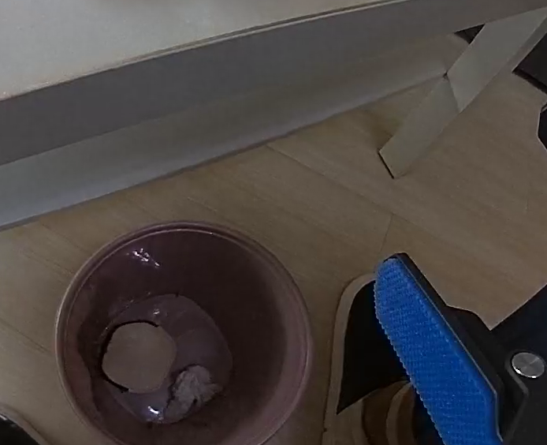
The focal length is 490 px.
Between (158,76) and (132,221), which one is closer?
(158,76)

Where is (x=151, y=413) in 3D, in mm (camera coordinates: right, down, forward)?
(-132, 229, 532)

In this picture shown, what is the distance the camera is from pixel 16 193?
14.41 inches

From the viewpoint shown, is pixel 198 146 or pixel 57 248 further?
pixel 57 248

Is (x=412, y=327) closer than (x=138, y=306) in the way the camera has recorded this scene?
Yes

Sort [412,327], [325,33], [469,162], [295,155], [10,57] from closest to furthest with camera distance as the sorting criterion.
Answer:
[412,327], [10,57], [325,33], [295,155], [469,162]

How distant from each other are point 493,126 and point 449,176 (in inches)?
7.23

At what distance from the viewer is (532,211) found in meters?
0.822

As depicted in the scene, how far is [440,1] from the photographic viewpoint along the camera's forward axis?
25.7cm

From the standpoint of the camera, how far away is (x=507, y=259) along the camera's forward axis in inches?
30.17

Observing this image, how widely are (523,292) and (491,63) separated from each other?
42.6 cm

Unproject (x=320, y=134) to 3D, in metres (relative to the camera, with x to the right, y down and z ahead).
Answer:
(0.074, -0.134, 0.747)

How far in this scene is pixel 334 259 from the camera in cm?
67.8

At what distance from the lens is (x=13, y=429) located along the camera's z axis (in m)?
0.451

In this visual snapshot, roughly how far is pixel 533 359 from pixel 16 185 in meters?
0.393

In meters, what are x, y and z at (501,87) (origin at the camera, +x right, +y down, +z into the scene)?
(0.495, -0.258, 0.925)

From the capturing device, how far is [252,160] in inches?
27.44

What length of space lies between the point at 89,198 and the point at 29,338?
0.828ft

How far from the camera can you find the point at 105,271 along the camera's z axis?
16.13 inches

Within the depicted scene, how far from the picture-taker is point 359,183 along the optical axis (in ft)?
2.407

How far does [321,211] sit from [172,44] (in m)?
0.530

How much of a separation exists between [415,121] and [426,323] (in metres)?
0.611

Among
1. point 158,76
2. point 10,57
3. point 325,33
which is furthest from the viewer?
point 325,33
